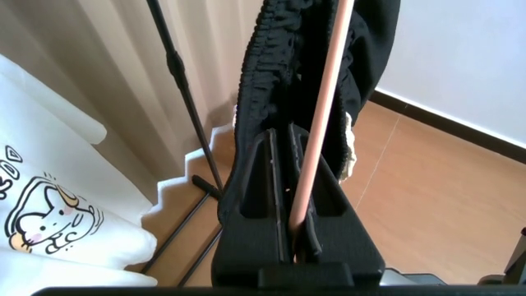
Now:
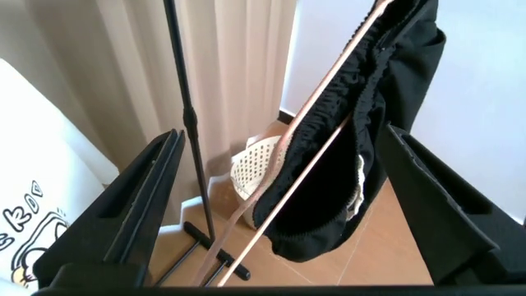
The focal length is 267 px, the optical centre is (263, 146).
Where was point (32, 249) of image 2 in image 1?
[24, 214]
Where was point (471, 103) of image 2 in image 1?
[499, 19]
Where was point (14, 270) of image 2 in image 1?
[10, 236]
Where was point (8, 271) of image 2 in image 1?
[5, 238]
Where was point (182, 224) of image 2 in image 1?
[189, 177]
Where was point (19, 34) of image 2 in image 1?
out of view
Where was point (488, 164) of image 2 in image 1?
[512, 90]
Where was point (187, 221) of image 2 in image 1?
[195, 174]
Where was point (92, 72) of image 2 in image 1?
[57, 19]
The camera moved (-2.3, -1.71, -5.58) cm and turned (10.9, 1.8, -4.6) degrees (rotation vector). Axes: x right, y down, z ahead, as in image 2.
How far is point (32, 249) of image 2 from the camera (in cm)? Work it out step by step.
In image 1: (24, 214)
Lens distortion: too large to triangulate
Estimated depth ≈ 44.3 cm
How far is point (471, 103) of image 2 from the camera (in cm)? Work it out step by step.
In image 1: (499, 19)
Lens distortion: small
Without the rotation = (499, 19) rotated by (-10.9, -1.8, 4.6) degrees = (478, 96)
Disparity in x = 478 − 471 = 7 px, too small to triangulate
Estimated depth ≈ 111.5 cm
